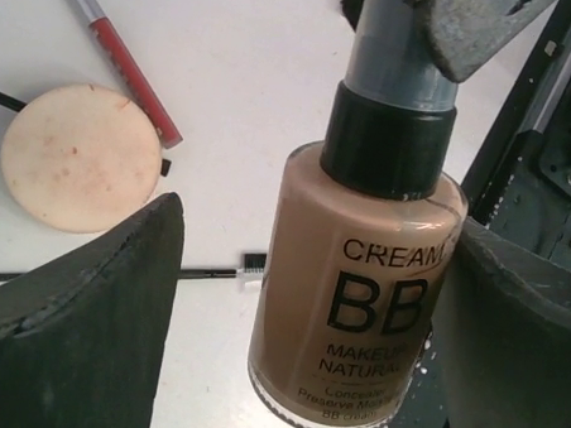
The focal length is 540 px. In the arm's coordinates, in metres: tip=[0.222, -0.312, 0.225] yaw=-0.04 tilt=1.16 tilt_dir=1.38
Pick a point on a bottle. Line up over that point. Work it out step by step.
Bottle: pixel (370, 212)
Going straight down, the gripper lands at: (299, 204)
Gap right in the image ≈ -0.005 m (measured parallel to the ground, though from here the point appears right of the landing spot)
Gap up in the image ≈ -0.009 m
Image right, in the arm's axes = (cos(yaw), sin(yaw)) = (cos(-0.04), sin(-0.04)) = (0.999, -0.040)
Image up, in the arm's axes = (-sin(yaw), cos(yaw)) = (0.040, 0.999)
Move = gap right * image right + gap up * image up = -0.005 * (0.999, -0.040) + (-0.009) * (0.040, 0.999) = (-0.005, -0.009) m
Target = tip + move = (0.222, -0.312) + (-0.005, -0.009) = (0.217, -0.321) m
Distance to move = sqrt((-0.005)^2 + (-0.009)^2) = 0.010 m
Already lined up (within 0.02 m)? 0.010 < 0.02, so yes
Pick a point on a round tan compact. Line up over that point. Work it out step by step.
Round tan compact: pixel (80, 149)
Going straight down, the gripper lands at: (299, 204)
Gap right in the image ≈ -0.071 m
Gap up in the image ≈ 0.053 m
Image right, in the arm's axes = (cos(yaw), sin(yaw)) = (cos(-0.04), sin(-0.04)) = (0.999, -0.040)
Image up, in the arm's axes = (-sin(yaw), cos(yaw)) = (0.040, 0.999)
Move = gap right * image right + gap up * image up = -0.071 * (0.999, -0.040) + 0.053 * (0.040, 0.999) = (-0.069, 0.056) m
Target = tip + move = (0.222, -0.312) + (-0.069, 0.056) = (0.153, -0.256) m
Distance to move = sqrt((-0.069)^2 + 0.056^2) = 0.089 m
Already lined up (within 0.02 m)? 0.089 >= 0.02, so no
